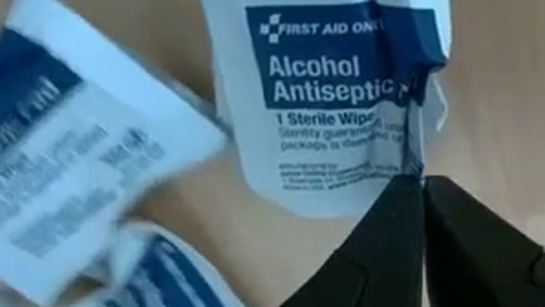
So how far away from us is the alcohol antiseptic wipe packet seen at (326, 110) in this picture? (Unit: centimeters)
10.5 cm.
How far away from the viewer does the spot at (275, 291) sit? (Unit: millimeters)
133 mm.
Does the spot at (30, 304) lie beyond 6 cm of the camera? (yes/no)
Yes.
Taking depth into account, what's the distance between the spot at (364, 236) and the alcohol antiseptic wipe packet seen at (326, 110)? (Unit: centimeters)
3.2 cm.
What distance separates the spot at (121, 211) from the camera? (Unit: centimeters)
11.8 cm.
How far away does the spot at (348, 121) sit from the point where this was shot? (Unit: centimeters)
10.5 cm.
